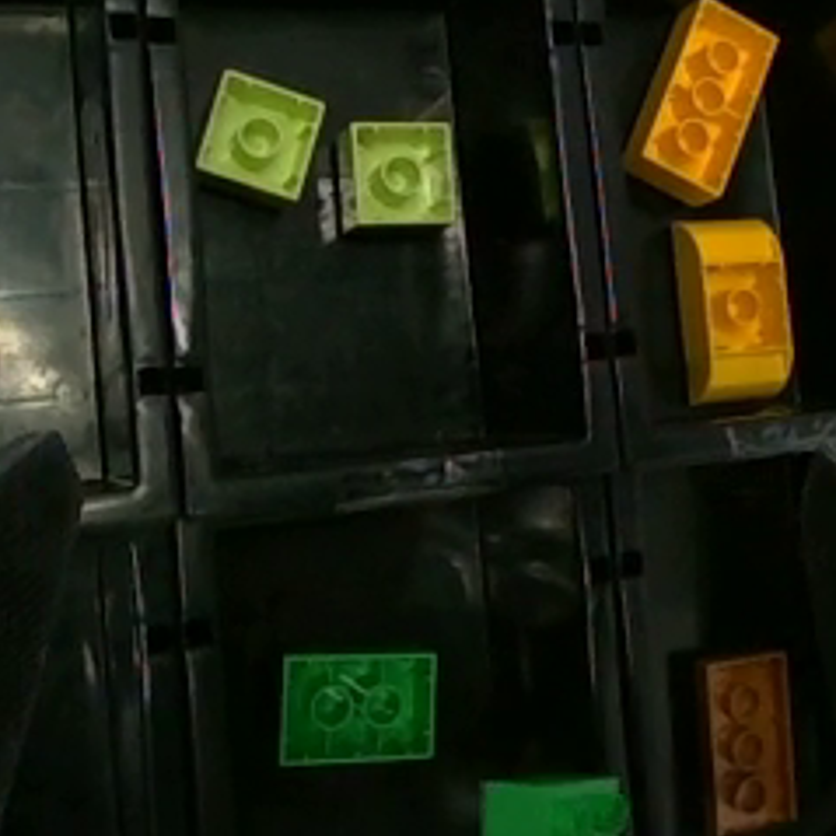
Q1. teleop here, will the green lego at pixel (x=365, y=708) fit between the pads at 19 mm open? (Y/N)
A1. N

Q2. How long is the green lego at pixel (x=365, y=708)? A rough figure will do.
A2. 45 mm

